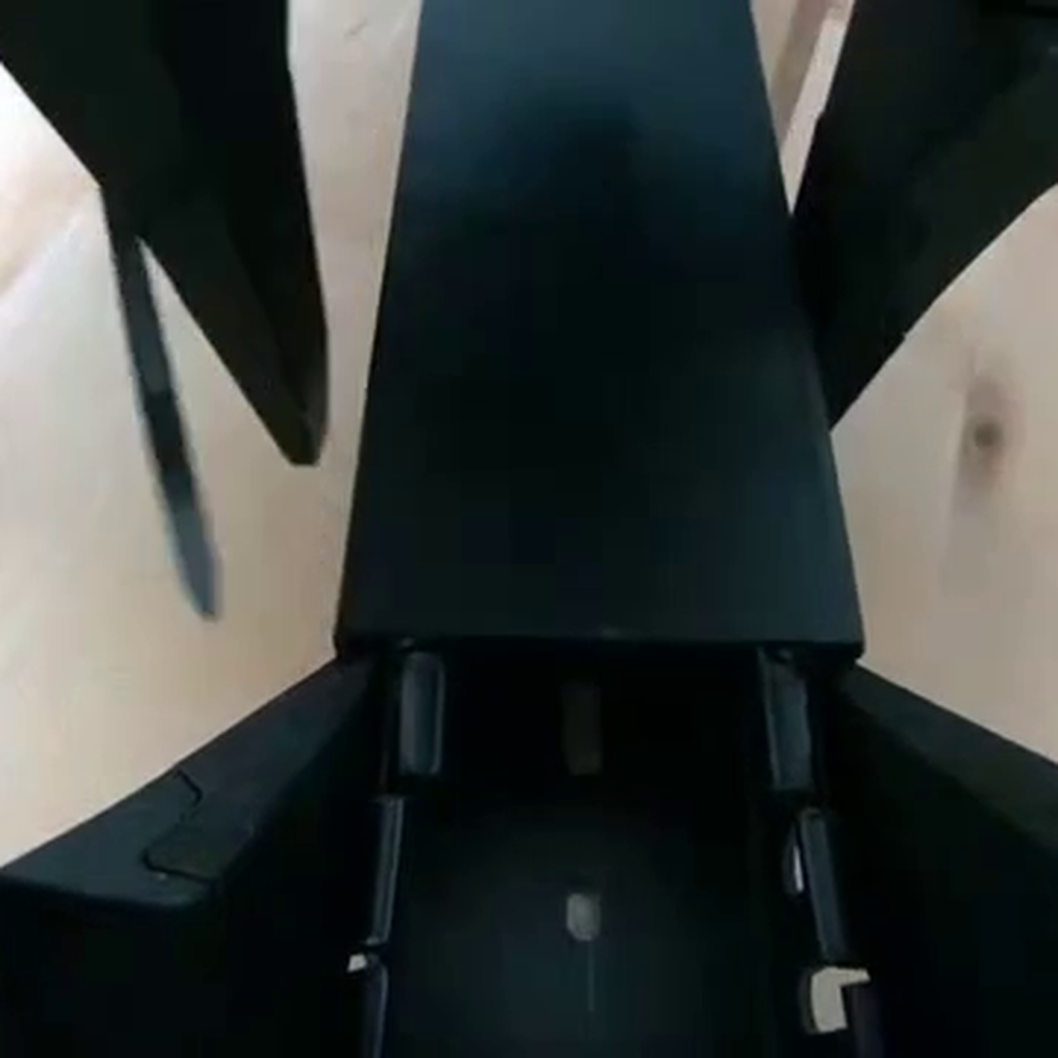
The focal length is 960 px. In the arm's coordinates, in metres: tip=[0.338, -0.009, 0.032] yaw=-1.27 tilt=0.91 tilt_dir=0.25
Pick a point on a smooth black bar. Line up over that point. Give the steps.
Smooth black bar: pixel (598, 504)
Spot straight below the gripper: (603, 704)
Gap right in the picture ≈ -0.003 m
Gap up in the picture ≈ 0.010 m
Picture right, in the arm's axes = (cos(yaw), sin(yaw)) = (cos(-1.27), sin(-1.27)) = (0.296, -0.955)
Picture up, in the arm's axes = (-sin(yaw), cos(yaw)) = (0.955, 0.296)
Move = gap right × picture right + gap up × picture up = -0.003 × (0.296, -0.955) + 0.010 × (0.955, 0.296) = (0.009, 0.006) m
Target = tip + move = (0.338, -0.009) + (0.009, 0.006) = (0.347, -0.003) m
Length of the move = √(0.009² + 0.006²) = 0.011 m
Lined up to begin with (within 0.02 m)? 0.011 < 0.02, so yes
